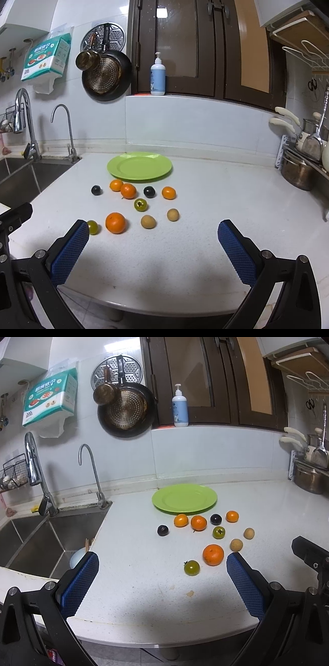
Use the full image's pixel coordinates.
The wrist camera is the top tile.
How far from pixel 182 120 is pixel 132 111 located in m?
0.204

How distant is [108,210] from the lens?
0.325 m

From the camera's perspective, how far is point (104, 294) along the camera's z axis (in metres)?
0.152

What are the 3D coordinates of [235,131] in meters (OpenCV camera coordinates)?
(0.296, -0.141, 0.596)

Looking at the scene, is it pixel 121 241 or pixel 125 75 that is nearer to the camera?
pixel 121 241

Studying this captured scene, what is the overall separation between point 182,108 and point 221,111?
15.5cm

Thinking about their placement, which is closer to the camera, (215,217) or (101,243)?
(101,243)

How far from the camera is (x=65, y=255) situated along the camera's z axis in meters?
0.062

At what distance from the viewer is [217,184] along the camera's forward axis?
18.03 inches

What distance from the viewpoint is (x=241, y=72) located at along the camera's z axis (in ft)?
1.782

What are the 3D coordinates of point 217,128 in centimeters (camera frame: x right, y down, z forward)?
(21.6, -14.8, 59.8)

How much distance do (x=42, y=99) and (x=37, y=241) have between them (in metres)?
0.720

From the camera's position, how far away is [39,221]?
0.254 meters

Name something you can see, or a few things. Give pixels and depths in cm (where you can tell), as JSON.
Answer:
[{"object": "pot", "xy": [299, 172]}, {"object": "steel sink", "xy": [20, 176], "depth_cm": 48.3}, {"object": "empty green plate", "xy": [139, 167], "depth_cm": 52.7}]

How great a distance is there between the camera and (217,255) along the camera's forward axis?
231 millimetres

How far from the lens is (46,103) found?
1.901 ft

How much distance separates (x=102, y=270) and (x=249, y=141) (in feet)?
2.231

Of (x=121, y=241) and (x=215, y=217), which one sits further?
(x=215, y=217)
